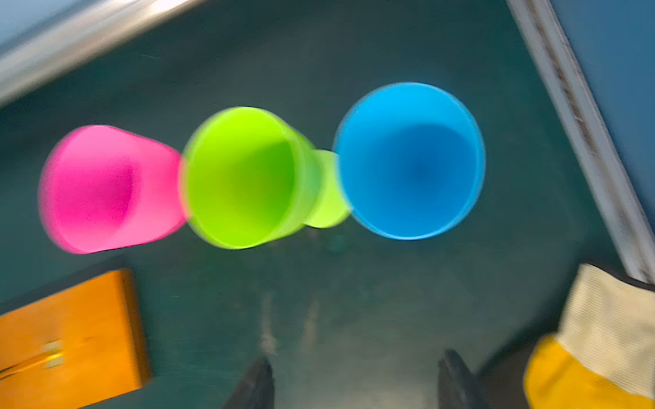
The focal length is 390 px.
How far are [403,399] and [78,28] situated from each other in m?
0.491

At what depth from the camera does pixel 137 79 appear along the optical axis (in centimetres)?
47.5

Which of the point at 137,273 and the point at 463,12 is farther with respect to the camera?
the point at 137,273

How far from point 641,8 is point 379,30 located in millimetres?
220

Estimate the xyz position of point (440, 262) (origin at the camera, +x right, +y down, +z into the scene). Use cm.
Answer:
(10.9, 4.9, 36.8)

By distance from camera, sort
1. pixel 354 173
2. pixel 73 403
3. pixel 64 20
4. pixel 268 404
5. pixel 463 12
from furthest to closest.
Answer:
pixel 73 403 > pixel 64 20 > pixel 463 12 > pixel 354 173 > pixel 268 404

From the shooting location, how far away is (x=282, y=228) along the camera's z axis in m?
0.254

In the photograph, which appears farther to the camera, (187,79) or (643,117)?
(187,79)

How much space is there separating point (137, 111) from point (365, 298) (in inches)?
13.40

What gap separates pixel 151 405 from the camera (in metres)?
0.462

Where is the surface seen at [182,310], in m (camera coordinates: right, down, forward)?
(-0.159, 0.106, 0.452)

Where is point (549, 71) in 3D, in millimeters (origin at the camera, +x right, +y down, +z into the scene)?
(210, -118, 344)

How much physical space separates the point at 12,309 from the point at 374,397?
18.38 inches

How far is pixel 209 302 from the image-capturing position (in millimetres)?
443

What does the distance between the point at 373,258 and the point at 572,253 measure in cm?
17.7

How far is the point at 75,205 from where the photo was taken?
307 mm

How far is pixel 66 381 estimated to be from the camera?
18.76 inches

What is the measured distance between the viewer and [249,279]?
16.87 inches

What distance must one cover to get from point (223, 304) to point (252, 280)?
0.041 metres

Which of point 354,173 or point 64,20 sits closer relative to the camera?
point 354,173

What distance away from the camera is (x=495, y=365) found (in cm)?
35.3

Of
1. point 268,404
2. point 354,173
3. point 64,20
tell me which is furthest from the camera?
point 64,20

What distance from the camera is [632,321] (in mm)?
304
